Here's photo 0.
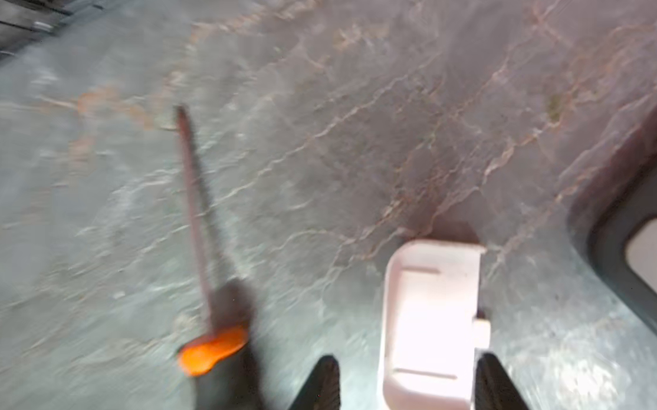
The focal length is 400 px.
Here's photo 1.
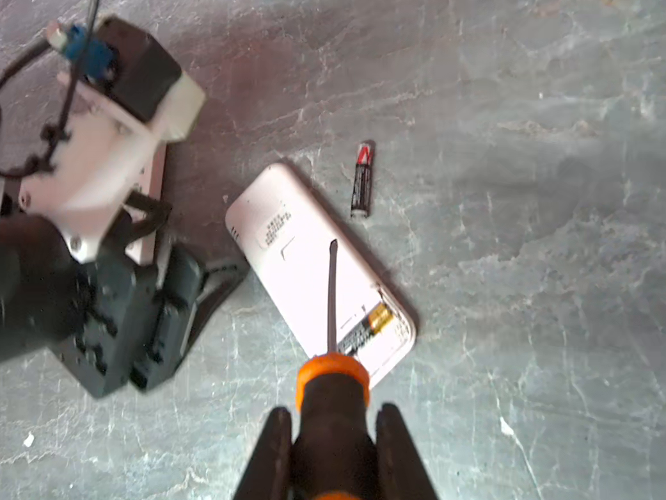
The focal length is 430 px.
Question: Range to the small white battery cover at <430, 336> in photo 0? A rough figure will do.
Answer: 13cm

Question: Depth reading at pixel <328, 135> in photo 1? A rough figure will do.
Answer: 28cm

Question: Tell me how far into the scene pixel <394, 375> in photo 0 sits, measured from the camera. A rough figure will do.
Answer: 14cm

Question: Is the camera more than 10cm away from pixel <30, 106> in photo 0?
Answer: yes

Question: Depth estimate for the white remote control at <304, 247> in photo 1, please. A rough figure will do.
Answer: 25cm

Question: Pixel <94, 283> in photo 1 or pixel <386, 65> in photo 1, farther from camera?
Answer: pixel <386, 65> in photo 1

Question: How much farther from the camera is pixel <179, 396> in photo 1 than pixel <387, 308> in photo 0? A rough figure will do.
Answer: 16cm

